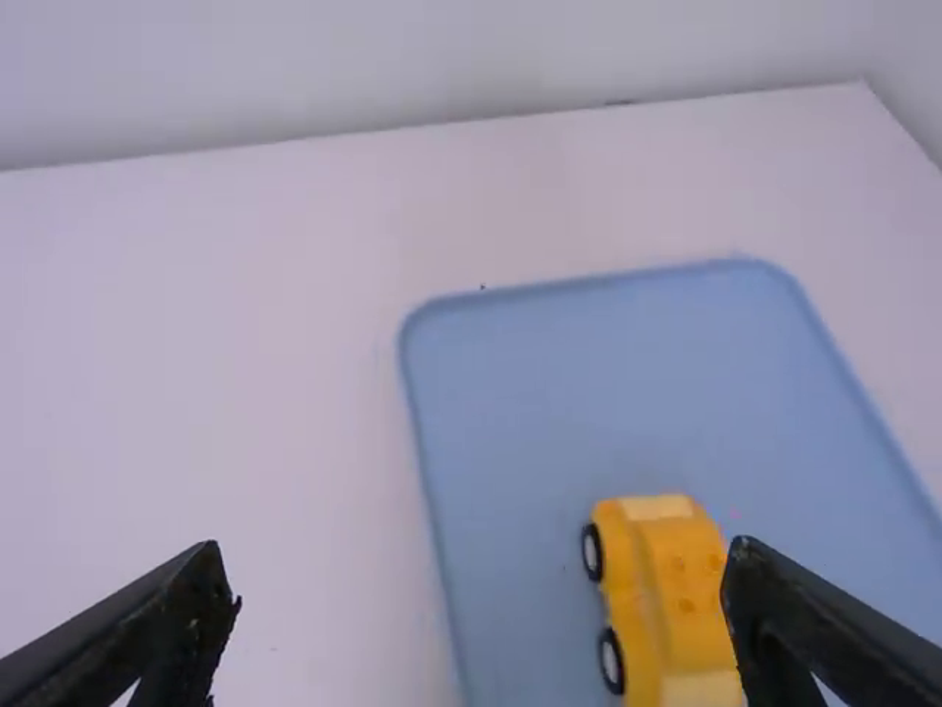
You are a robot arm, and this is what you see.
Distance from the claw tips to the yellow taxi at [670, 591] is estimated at 17 cm.
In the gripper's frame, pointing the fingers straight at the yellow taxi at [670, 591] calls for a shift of 8 cm to the right and 11 cm down.
